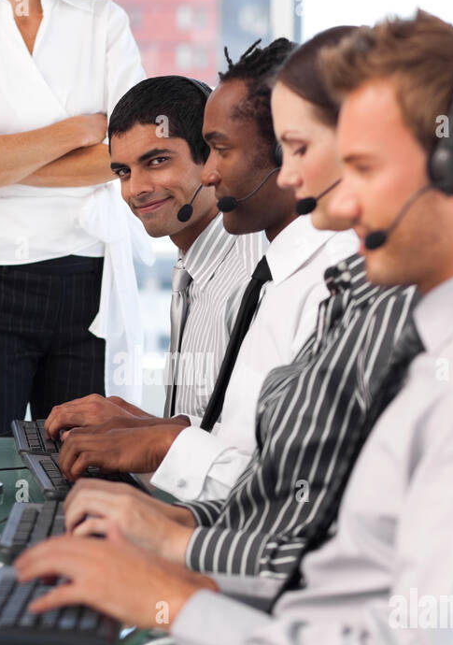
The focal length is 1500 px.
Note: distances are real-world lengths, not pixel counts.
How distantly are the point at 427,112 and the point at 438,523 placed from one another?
43 centimetres

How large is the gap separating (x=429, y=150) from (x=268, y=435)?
1.75 feet

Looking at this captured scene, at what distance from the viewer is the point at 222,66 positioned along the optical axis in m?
6.06

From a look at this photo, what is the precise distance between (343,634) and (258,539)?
0.42 metres

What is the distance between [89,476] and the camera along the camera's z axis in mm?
2408

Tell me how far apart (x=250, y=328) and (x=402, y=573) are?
1.11 metres

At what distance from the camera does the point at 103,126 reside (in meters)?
3.80

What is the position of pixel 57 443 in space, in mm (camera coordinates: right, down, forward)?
(-320, 228, 2810)

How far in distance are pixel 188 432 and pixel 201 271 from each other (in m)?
0.86

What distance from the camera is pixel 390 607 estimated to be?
1.42m

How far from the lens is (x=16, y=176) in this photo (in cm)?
373

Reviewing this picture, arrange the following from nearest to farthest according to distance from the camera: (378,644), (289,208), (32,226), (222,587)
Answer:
(378,644) → (222,587) → (289,208) → (32,226)

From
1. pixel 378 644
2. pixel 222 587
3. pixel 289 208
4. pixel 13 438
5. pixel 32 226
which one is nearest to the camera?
pixel 378 644

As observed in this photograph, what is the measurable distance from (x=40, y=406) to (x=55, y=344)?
170 millimetres

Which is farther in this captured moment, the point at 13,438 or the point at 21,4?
the point at 21,4

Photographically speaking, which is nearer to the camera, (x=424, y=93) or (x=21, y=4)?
(x=424, y=93)

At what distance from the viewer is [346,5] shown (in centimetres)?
614

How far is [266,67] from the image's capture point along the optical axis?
270cm

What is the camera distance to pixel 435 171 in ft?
4.98

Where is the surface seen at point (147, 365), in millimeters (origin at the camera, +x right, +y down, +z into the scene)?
(-336, 180, 6320)

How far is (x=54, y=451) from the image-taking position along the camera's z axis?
272 cm

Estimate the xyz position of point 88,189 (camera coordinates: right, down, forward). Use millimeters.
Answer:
(-353, -339, 3827)

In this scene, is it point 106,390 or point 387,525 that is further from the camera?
point 106,390
